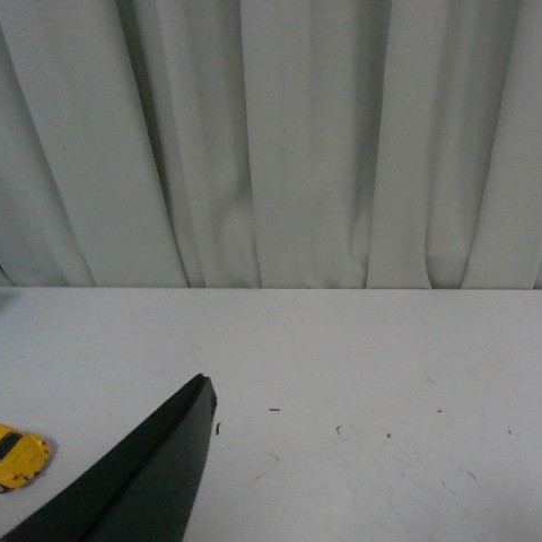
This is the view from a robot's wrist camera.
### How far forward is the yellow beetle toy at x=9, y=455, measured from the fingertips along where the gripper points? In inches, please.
about 6.0 inches

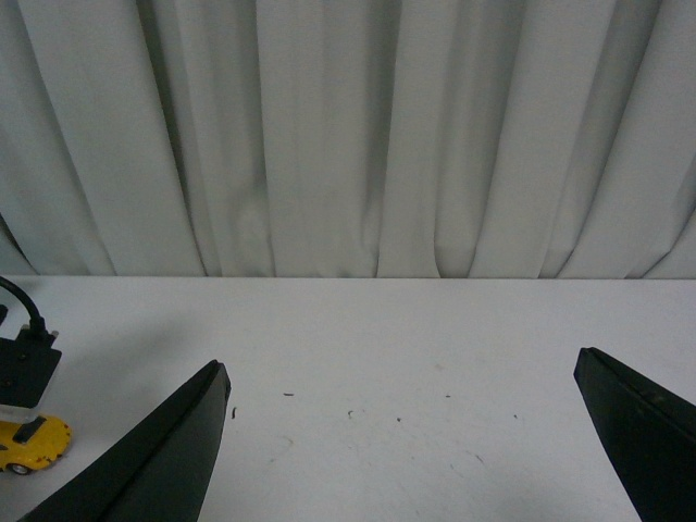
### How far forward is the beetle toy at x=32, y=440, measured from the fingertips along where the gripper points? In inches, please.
about 5.9 inches

